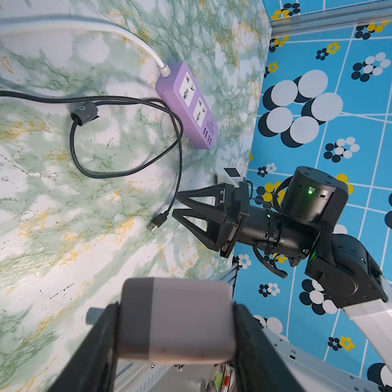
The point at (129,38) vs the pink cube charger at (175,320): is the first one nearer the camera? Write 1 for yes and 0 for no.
0

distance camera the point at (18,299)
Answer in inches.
8.3 inches from the camera.

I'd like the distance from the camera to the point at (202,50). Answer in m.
0.405 metres from the camera.

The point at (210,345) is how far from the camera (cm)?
Somewhere near 8.4 centimetres.

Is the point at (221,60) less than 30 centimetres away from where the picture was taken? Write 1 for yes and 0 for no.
0

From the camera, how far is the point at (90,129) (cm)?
About 24.2 centimetres from the camera.

